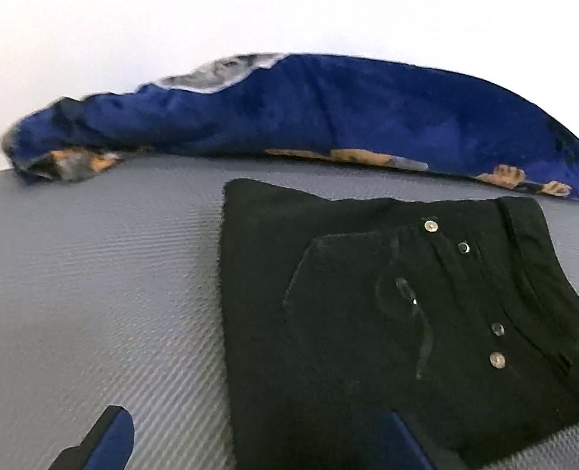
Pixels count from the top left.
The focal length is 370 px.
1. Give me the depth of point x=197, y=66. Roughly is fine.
41 cm or so.
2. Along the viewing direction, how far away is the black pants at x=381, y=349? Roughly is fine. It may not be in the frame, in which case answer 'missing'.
Depth: 19 cm.
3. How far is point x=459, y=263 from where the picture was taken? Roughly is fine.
Roughly 24 cm from the viewpoint.
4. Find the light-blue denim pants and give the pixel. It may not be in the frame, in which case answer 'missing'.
missing
